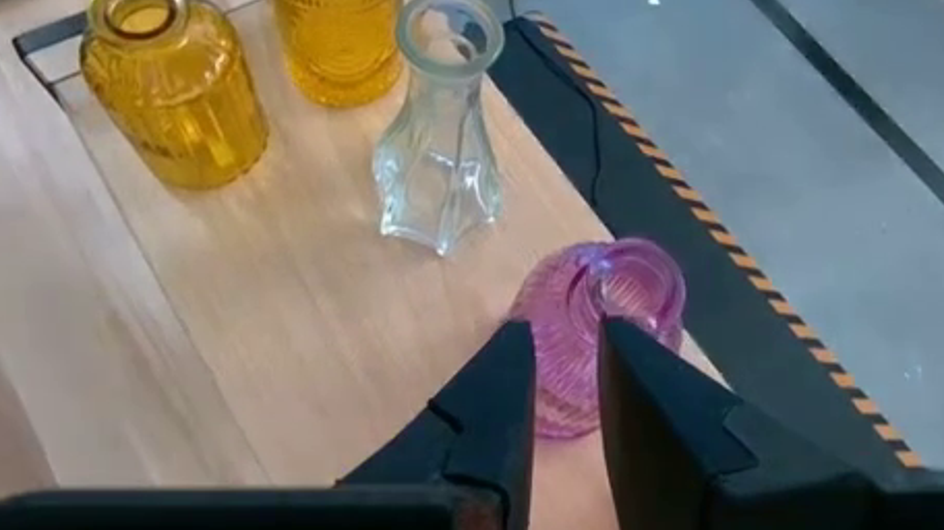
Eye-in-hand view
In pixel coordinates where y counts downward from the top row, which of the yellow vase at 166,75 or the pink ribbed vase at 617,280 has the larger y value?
the pink ribbed vase
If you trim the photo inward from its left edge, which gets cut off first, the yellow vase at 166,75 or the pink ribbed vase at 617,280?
the yellow vase
